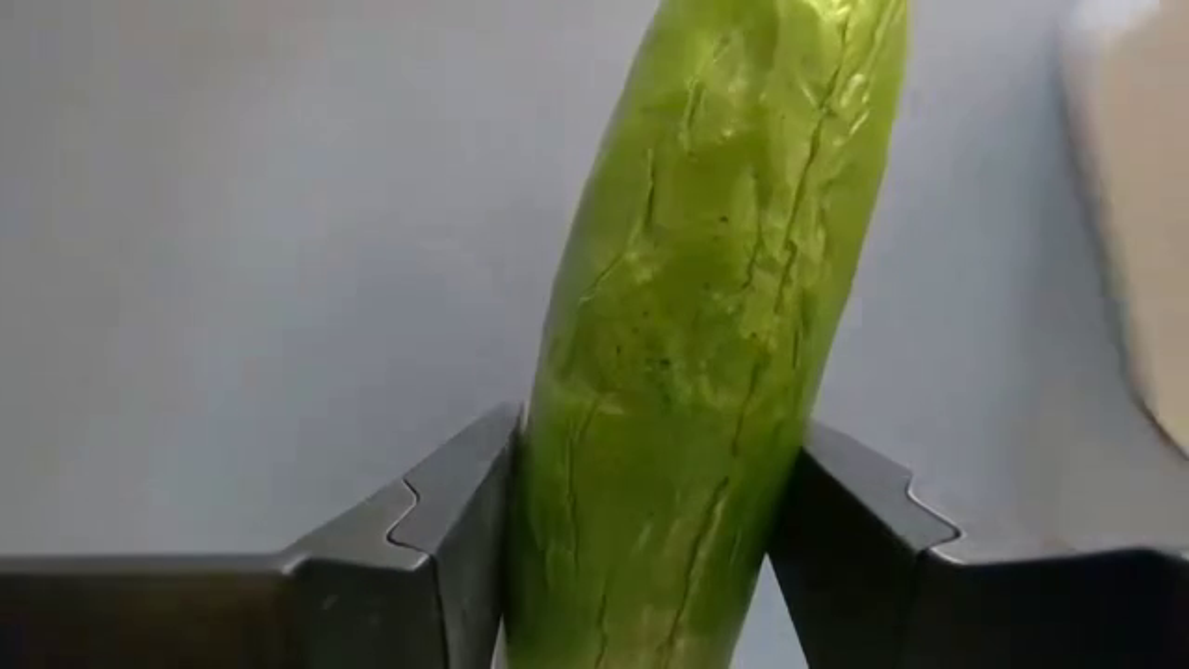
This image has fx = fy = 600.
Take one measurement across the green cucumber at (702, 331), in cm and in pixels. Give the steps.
Physical span ≈ 3.7 cm
Opposite edges: (554, 285), (822, 369)
Apparent span = √((822 - 554)² + (369 - 285)²) = 281 px
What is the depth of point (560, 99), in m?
0.155
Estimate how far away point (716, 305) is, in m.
0.071
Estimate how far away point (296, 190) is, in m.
0.149
